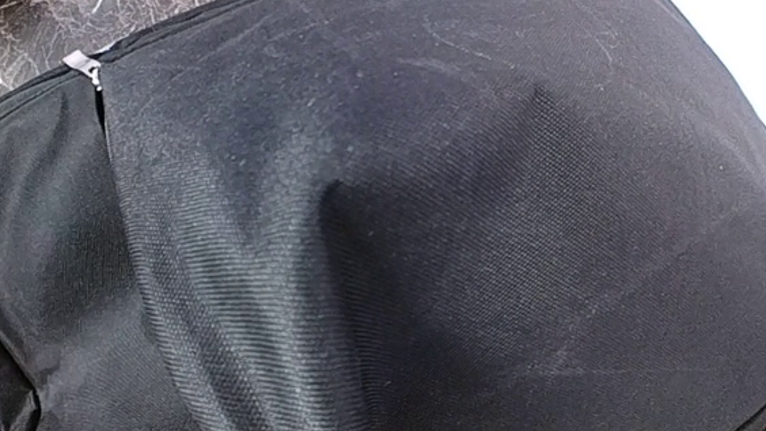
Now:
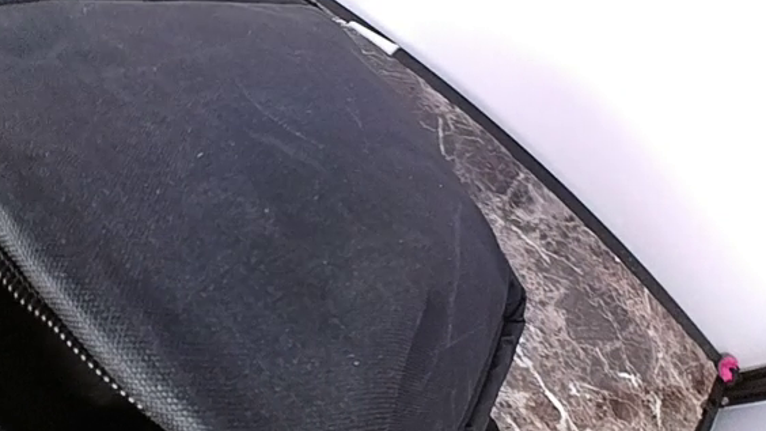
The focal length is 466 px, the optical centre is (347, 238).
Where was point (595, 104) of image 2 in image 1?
out of view
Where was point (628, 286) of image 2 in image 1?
out of view
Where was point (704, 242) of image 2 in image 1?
out of view
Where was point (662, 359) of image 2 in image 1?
out of view
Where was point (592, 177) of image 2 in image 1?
out of view
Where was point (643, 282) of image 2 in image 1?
out of view
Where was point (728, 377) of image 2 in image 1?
out of view
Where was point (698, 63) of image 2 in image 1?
out of view
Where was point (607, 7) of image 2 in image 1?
out of view
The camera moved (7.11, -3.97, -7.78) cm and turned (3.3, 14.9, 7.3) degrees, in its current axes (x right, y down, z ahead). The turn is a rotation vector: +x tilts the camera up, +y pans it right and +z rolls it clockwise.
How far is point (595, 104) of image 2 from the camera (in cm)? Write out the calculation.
Match in image 1: out of view, so can't triangulate
Depth by eye ≈ 36.0 cm
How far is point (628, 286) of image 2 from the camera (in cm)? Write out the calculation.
Match in image 1: out of view, so can't triangulate
Depth by eye ≈ 39.8 cm
